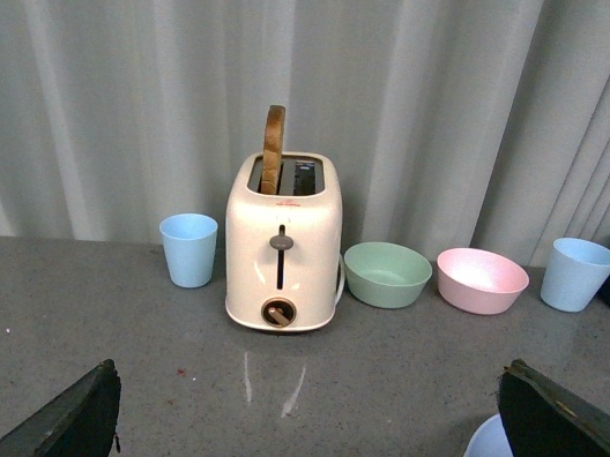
Prompt: Report fingertip-to-toaster range.
[1] 19.4 cm
[2] 10.1 cm
[3] 37.5 cm
Response: 3

